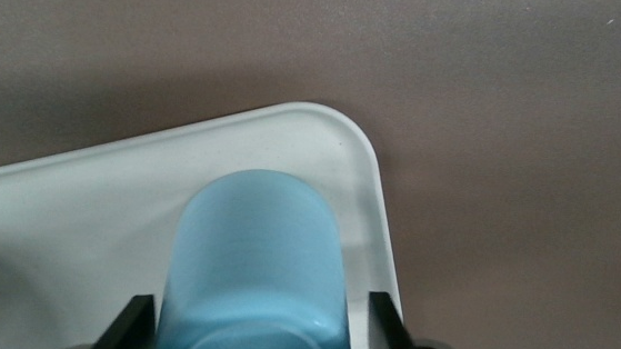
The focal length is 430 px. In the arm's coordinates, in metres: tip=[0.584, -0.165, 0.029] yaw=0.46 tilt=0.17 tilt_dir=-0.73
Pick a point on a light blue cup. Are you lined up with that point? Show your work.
Light blue cup: pixel (253, 326)
Where the gripper would land: (262, 258)
Gap right in the image: about -0.002 m
Gap up in the image: about 0.028 m (measured in the arm's xy plane; from this camera angle, the point appears below the landing spot)
Image right, in the arm's axes = (cos(yaw), sin(yaw)) = (cos(0.46), sin(0.46)) = (0.896, 0.444)
Image up, in the arm's axes = (-sin(yaw), cos(yaw)) = (-0.444, 0.896)
Move = gap right * image right + gap up * image up = -0.002 * (0.896, 0.444) + 0.028 * (-0.444, 0.896) = (-0.014, 0.024) m
Target = tip + move = (0.584, -0.165) + (-0.014, 0.024) = (0.570, -0.141) m
Distance to move = sqrt((-0.014)^2 + 0.024^2) = 0.028 m
Lined up (within 0.02 m)? 0.028 >= 0.02, so no
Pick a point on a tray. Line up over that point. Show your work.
Tray: pixel (46, 245)
Where the gripper would land: (262, 258)
Gap right in the image: about -0.096 m
Gap up in the image: about 0.013 m
Image right, in the arm's axes = (cos(yaw), sin(yaw)) = (cos(0.46), sin(0.46)) = (0.896, 0.444)
Image up, in the arm's axes = (-sin(yaw), cos(yaw)) = (-0.444, 0.896)
Move = gap right * image right + gap up * image up = -0.096 * (0.896, 0.444) + 0.013 * (-0.444, 0.896) = (-0.092, -0.031) m
Target = tip + move = (0.584, -0.165) + (-0.092, -0.031) = (0.492, -0.196) m
Distance to move = sqrt((-0.092)^2 + (-0.031)^2) = 0.097 m
Already lined up (within 0.02 m)? 0.097 >= 0.02, so no
